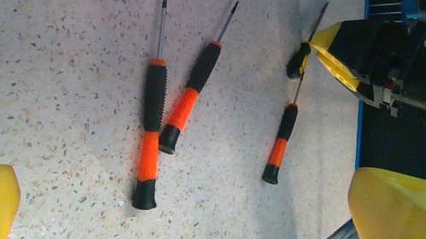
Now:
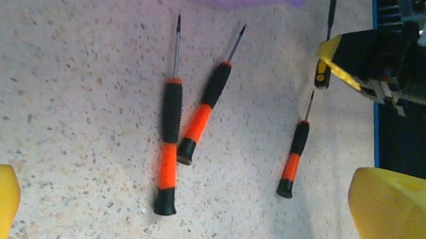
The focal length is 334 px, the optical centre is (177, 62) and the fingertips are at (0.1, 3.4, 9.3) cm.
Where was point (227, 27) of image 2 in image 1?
[218, 4]
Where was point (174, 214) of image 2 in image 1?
[154, 208]
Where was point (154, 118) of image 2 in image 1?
[135, 104]
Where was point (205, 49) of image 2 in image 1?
[193, 28]
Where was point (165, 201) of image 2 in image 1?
[145, 195]
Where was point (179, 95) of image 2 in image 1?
[163, 78]
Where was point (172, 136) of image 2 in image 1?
[154, 123]
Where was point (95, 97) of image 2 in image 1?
[66, 81]
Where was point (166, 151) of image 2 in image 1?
[147, 140]
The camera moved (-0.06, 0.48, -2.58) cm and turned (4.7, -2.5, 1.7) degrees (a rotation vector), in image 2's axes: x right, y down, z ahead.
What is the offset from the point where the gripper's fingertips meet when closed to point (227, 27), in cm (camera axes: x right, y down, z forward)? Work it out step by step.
Same point in image 1: (218, 4)
Lens distortion: small
Corrected for the turn = (218, 4) rotated by (-4.7, 2.5, -1.7) degrees = (231, 30)
Shift in x = 231 − 227 = 4 px, too small to triangulate
Depth ≈ 30.6 cm
Right of the camera = (x − centre x) × depth ÷ focal length = (227 − 177) × 30.6 ÷ 334 = 4.6 cm
Down from the camera = (y − centre y) × depth ÷ focal length = (27 − 62) × 30.6 ÷ 334 = -3.2 cm
Offset = (right, down, depth) − fingertips = (4.6, -3.2, 30.6) − (0.1, 3.4, 9.3) = (4.5, -6.6, 21.3) cm
If I closed now, would that point be between the fingertips? no
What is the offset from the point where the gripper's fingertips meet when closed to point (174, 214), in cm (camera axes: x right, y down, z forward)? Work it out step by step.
Same point in image 1: (154, 208)
Lens distortion: small
Corrected for the turn = (154, 208) rotated by (-4.7, 2.5, -1.7) degrees = (173, 242)
Shift in y = 242 − 214 = 28 px
Pixels from centre = 242 − 62 = 180 px
Depth = (focal length × move down − pixels from centre × move ahead) ÷ shift = (334 × 0.48 − 180 × (-2.58)) ÷ 28 = (160.32 − (-464.4)) ÷ 28 = 624.72 ÷ 28 = 22.3 cm
Right of the camera = (x − centre x) × depth ÷ focal length = (174 − 177) × 22.3 ÷ 334 = -0.2 cm
Down from the camera = (y − centre y) × depth ÷ focal length = (214 − 62) × 22.3 ÷ 334 = 10.1 cm
Offset = (right, down, depth) − fingertips = (-0.2, 10.1, 22.3) − (0.1, 3.4, 9.3) = (-0.3, 6.7, 13.0) cm
If I closed now, would that point be between the fingertips? no
